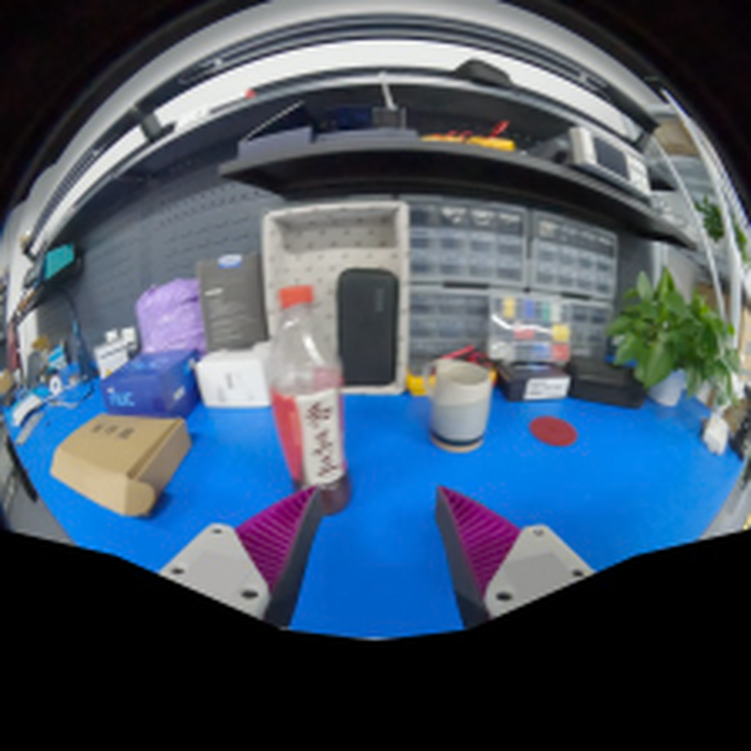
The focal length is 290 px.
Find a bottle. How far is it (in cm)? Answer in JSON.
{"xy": [306, 380], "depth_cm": 25.9}
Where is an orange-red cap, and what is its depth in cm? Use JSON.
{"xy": [303, 293], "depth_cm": 25.8}
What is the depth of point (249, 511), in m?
0.323
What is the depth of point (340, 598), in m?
0.222
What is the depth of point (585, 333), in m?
0.648
